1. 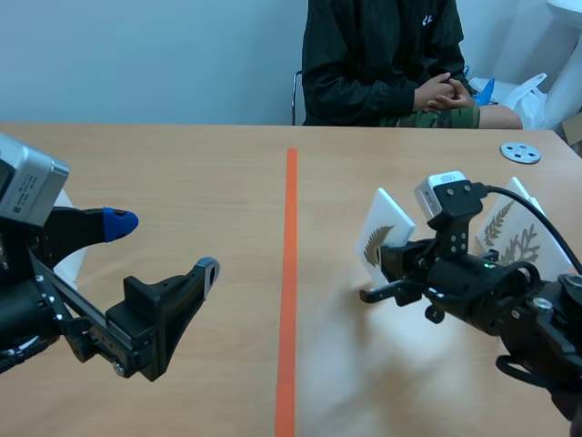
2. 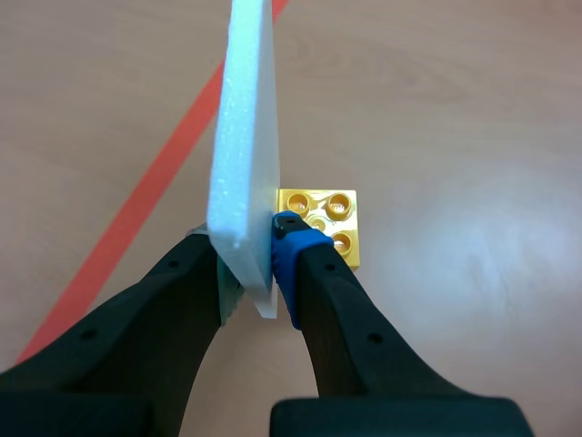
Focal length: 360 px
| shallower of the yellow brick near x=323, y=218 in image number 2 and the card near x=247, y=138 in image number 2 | card |
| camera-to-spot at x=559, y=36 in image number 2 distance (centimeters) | 25.4 |
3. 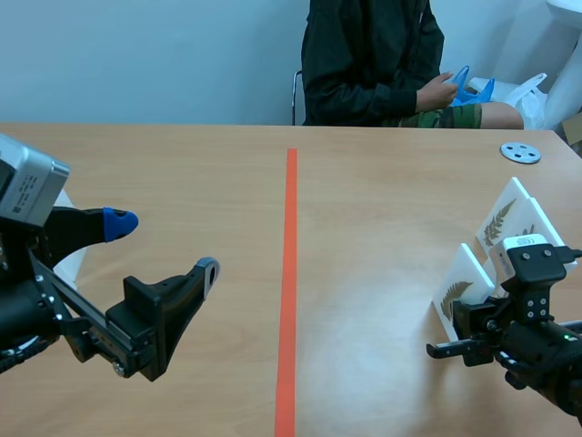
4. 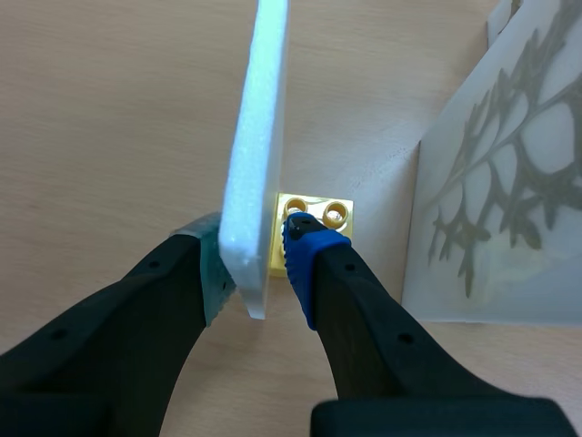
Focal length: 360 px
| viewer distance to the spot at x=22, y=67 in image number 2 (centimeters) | 29.0 |
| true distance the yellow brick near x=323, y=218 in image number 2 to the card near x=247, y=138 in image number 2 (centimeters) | 8.1 |
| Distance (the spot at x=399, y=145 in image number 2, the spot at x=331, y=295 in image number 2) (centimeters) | 17.6 |
